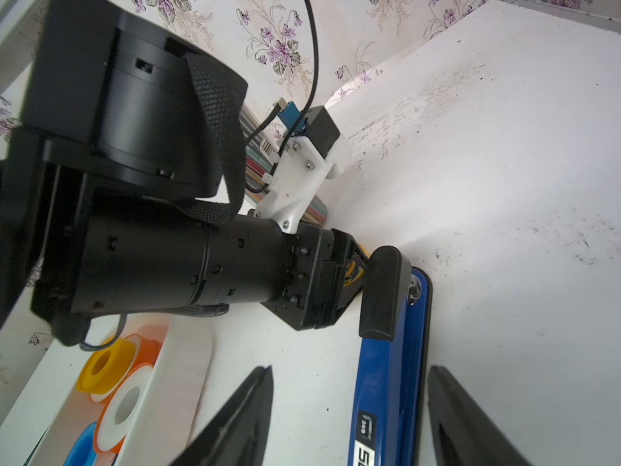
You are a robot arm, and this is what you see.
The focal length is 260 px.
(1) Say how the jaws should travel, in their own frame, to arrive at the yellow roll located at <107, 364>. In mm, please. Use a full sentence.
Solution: It's 260 mm left, 161 mm down and 130 mm forward in the gripper's frame.
